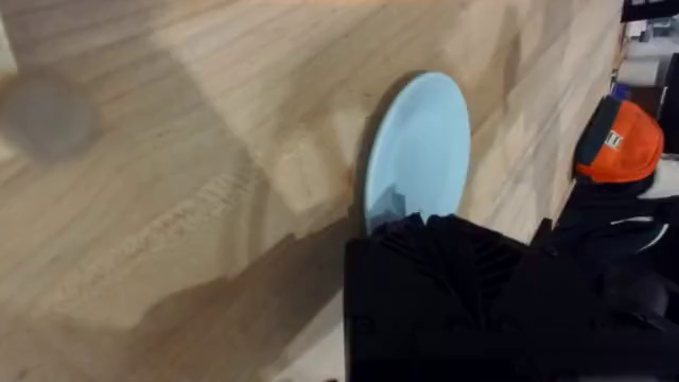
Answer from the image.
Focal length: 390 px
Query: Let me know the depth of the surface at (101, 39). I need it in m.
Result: I'd estimate 0.094 m.
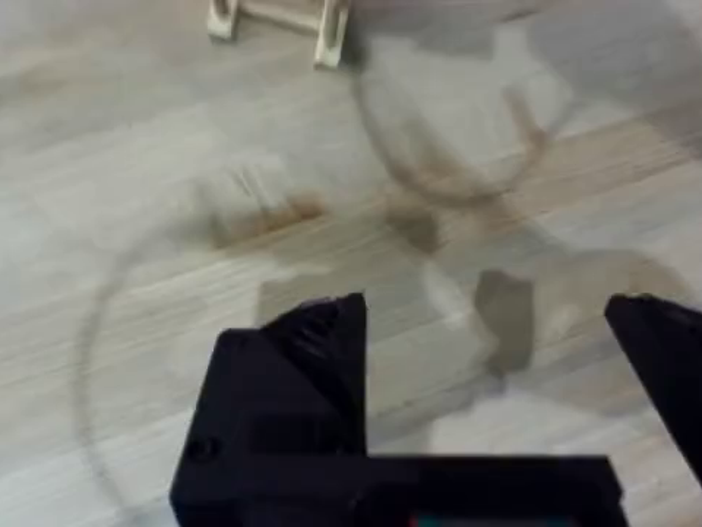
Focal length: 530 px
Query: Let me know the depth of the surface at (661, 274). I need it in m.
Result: I'd estimate 0.385 m.
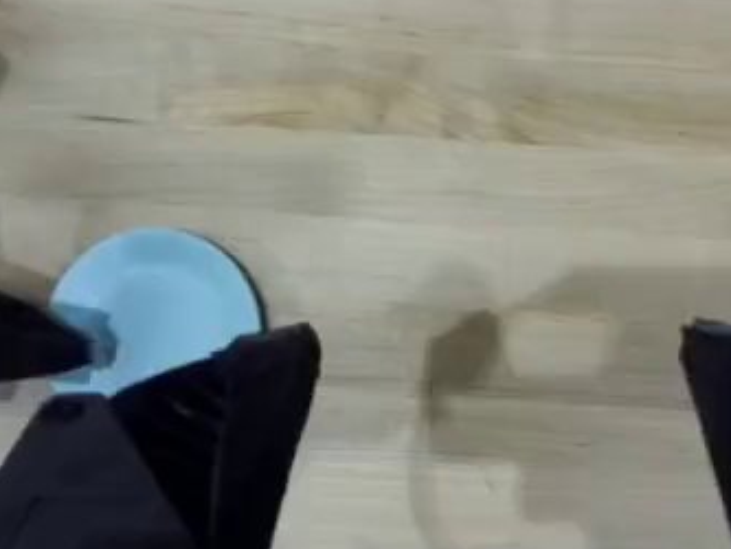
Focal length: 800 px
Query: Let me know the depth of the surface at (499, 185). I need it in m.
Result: I'd estimate 0.425 m.
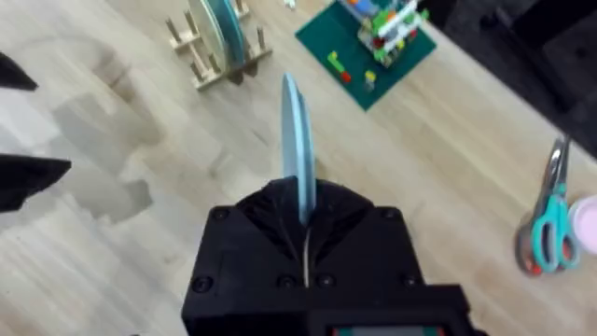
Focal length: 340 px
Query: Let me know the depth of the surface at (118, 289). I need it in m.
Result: I'd estimate 0.456 m.
